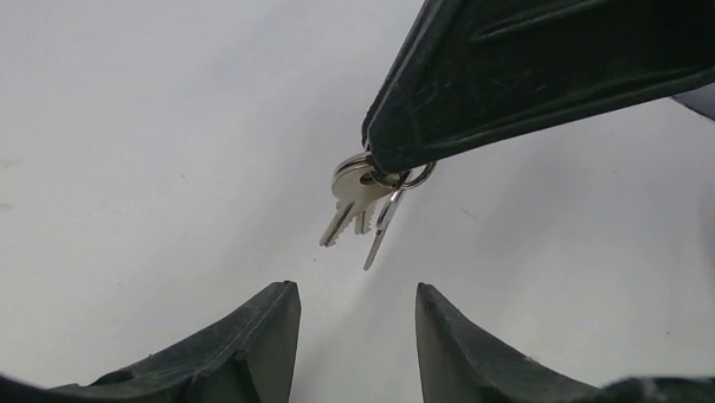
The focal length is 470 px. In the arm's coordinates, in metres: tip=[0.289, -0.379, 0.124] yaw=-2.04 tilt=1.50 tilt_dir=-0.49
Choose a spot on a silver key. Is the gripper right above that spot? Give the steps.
Silver key: pixel (355, 190)
Going straight down, the gripper lands at: (307, 392)
Gap right in the image ~ -0.007 m (as if seen from straight overhead; perspective puts the point's pixel right of the landing spot)
Gap up in the image ~ 0.018 m
Image right, in the arm's axes = (cos(yaw), sin(yaw)) = (cos(-2.04), sin(-2.04)) = (-0.452, -0.892)
Image up, in the arm's axes = (-sin(yaw), cos(yaw)) = (0.892, -0.452)
Move = gap right * image right + gap up * image up = -0.007 * (-0.452, -0.892) + 0.018 * (0.892, -0.452) = (0.019, -0.002) m
Target = tip + move = (0.289, -0.379) + (0.019, -0.002) = (0.308, -0.381) m
Distance to move = sqrt(0.019**2 + (-0.002)**2) = 0.019 m
Lined up (within 0.02 m)? 0.019 < 0.02, so yes
